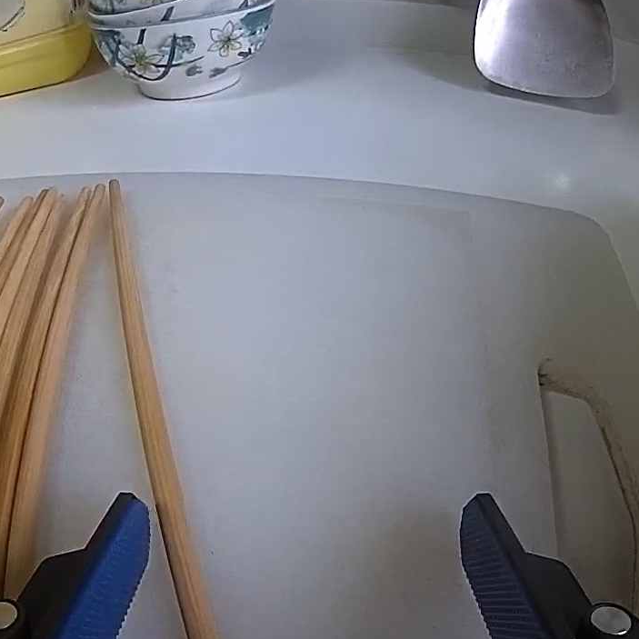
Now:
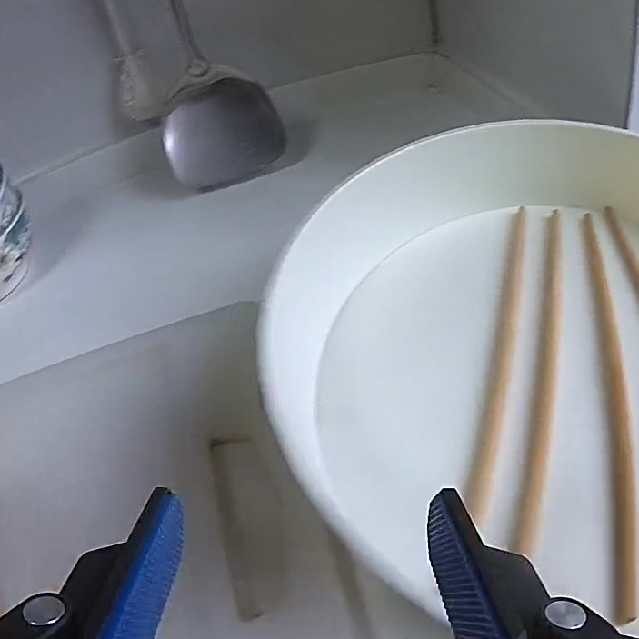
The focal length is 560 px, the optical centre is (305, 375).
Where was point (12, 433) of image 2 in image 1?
[173, 236]
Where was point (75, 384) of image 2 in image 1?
[308, 210]
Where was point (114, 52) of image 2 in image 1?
out of view
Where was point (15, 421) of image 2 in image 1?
[185, 222]
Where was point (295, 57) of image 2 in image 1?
[621, 14]
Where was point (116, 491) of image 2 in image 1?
[362, 388]
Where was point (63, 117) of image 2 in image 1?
out of view
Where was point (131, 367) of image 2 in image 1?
[408, 221]
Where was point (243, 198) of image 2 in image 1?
[545, 117]
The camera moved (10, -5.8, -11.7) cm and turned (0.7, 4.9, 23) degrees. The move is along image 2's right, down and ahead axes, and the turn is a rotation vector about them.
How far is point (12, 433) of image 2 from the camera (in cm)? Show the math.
In image 1: (173, 236)
Lens distortion: too large to triangulate
Depth ≈ 30.7 cm
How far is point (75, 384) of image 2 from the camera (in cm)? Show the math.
In image 1: (308, 210)
Lens distortion: too large to triangulate
Depth ≈ 32.0 cm
